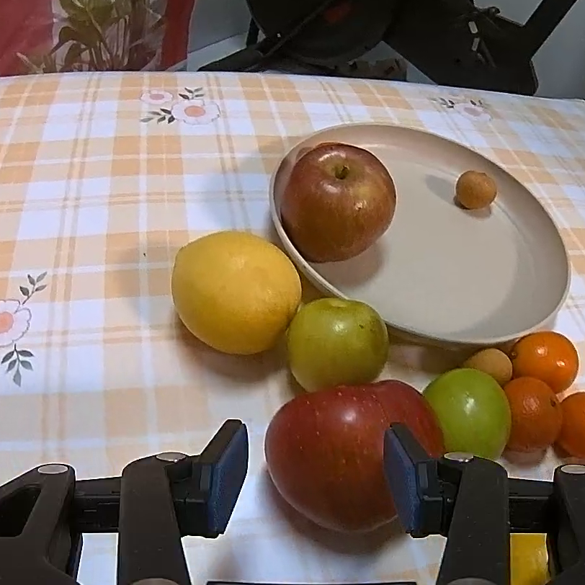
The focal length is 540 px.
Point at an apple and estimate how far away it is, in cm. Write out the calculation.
Pixel: (336, 211)
Edge pixels: (318, 145), (355, 257)
Span in the image = sqrt((355 - 318)**2 + (257 - 145)**2) = 118 px
Real span ~ 6.5 cm
Depth = focal length * real span / span in the image = 540 * 6.5 / 118 = 29.7 cm
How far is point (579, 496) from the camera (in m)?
0.08
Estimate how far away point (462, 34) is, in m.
1.13
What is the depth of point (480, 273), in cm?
33.3
